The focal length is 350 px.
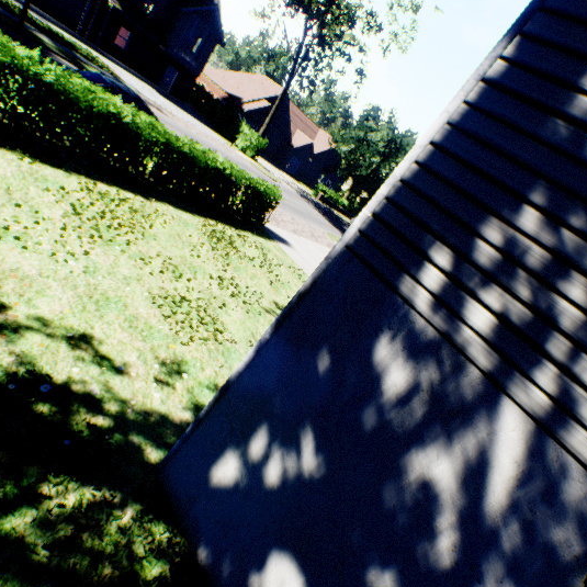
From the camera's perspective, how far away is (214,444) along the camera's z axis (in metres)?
3.69

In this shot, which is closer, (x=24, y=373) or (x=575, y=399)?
(x=575, y=399)

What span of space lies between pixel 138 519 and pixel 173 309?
159 inches

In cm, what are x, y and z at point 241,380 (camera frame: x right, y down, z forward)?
(-53, 89, 355)

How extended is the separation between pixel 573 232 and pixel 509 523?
187 centimetres

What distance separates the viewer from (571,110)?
7.40ft

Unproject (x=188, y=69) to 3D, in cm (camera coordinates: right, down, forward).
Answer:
(-1057, -2233, 3524)

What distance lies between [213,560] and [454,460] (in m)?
2.77

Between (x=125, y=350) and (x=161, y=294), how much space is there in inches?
78.8

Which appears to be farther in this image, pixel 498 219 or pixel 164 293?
pixel 164 293

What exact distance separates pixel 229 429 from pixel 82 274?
435cm

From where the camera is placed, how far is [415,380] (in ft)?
8.62

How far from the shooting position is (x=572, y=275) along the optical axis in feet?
7.15

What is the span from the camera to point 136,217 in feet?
30.3

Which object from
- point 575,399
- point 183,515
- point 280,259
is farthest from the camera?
point 280,259

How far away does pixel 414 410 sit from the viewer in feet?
8.58

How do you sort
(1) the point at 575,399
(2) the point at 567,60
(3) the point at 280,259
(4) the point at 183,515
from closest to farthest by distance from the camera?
(1) the point at 575,399 → (2) the point at 567,60 → (4) the point at 183,515 → (3) the point at 280,259

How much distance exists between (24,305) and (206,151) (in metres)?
9.79

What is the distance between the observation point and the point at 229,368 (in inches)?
263

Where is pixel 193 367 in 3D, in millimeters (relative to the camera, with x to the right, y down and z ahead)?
(-1752, 1286, 6070)

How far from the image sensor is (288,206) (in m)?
26.4

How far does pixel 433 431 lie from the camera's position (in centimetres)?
253

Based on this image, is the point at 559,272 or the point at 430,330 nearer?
the point at 559,272
